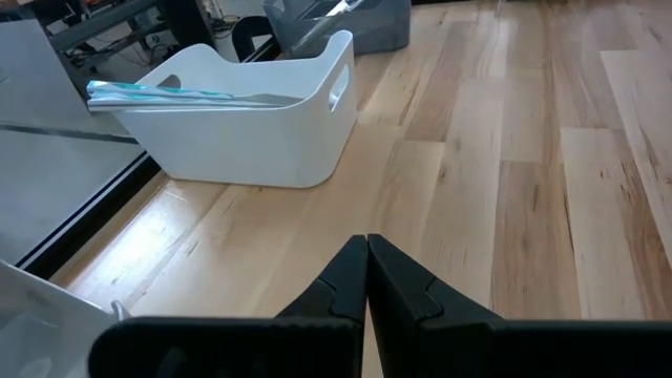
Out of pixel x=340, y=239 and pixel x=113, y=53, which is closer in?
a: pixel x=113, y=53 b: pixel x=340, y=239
b
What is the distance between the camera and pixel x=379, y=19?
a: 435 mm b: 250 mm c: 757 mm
a
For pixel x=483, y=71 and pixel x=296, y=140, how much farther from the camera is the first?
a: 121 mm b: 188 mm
a
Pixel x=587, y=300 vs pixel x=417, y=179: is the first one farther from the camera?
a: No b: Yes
a
